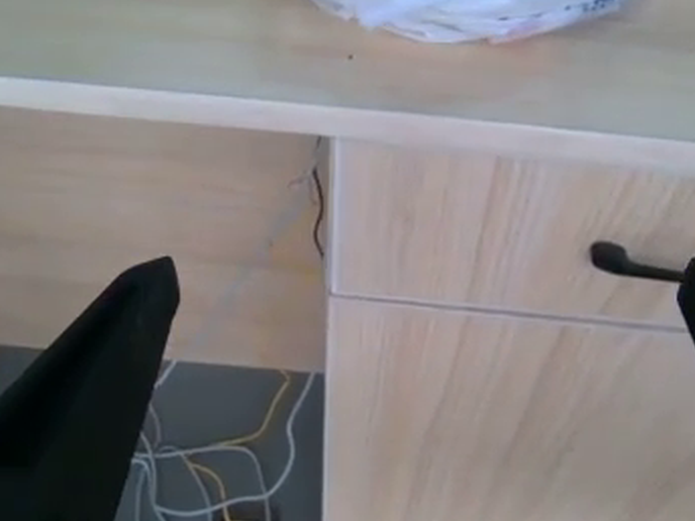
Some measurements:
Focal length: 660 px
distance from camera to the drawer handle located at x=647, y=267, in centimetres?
It's about 38.0 centimetres away.
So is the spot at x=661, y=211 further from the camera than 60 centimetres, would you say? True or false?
false
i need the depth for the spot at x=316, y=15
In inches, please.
Somewhere near 16.0 inches.
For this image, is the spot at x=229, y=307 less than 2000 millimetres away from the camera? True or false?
true
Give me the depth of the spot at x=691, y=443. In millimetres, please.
Estimated at 535 millimetres.
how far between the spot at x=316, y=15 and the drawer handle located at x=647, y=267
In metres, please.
~0.246 metres
